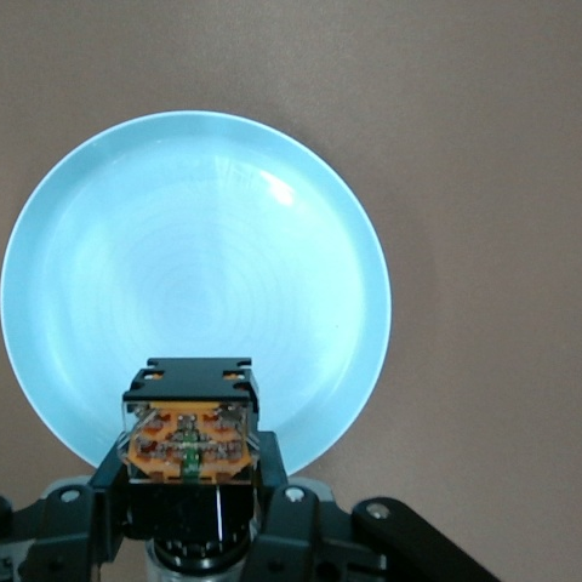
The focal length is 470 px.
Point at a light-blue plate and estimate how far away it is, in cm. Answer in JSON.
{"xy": [190, 233], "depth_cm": 23.4}
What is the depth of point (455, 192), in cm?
22.7
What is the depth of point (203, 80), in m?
0.224
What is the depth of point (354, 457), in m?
0.251
